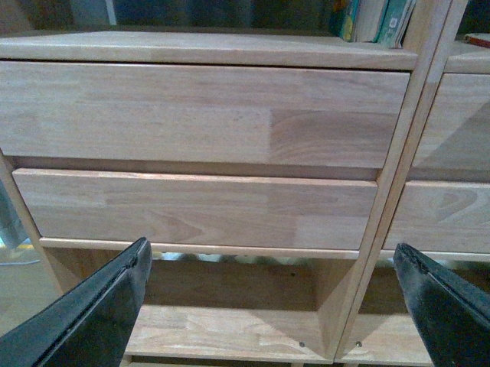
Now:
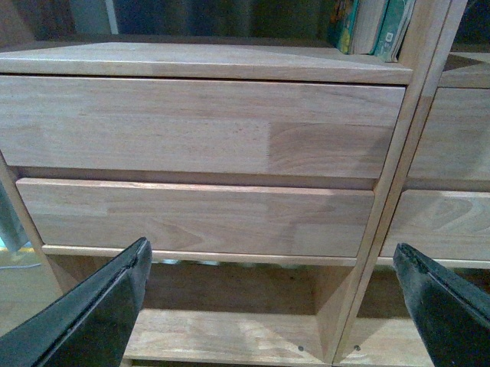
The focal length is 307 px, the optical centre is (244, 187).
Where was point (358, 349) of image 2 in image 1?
[360, 345]
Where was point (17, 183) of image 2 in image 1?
[14, 173]
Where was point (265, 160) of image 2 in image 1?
[266, 149]
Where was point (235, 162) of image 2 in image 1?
[236, 151]
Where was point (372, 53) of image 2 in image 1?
[375, 41]
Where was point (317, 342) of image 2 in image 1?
[318, 338]
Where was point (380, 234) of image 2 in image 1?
[383, 226]
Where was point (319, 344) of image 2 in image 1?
[320, 340]
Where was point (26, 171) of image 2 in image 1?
[22, 161]
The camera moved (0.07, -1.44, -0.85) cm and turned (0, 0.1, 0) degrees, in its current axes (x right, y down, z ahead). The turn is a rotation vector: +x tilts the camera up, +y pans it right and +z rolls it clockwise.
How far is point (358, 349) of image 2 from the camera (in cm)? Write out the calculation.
Match in image 1: (360, 345)
Lens distortion: small
Without the rotation = (360, 345) rotated by (0, -0.1, 0) degrees = (359, 345)
Parallax in y = 345 - 349 = -4 px, too small to triangulate
Depth ≈ 75.4 cm
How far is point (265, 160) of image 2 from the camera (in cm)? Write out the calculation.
Match in image 1: (266, 149)
Lens distortion: small
Without the rotation = (266, 149) rotated by (0, -0.1, 0) degrees = (265, 149)
Parallax in y = 149 - 160 = -11 px
Pixels from centre = 149 - 187 = -38 px
Depth = (focal length * move down - pixels from centre * move ahead) / parallax = (307 * (-1.44) - (-38) * (-0.85)) / (-11) = (-442.08 - 32.3) / (-11) = -474.38 / (-11) = 43.1 cm
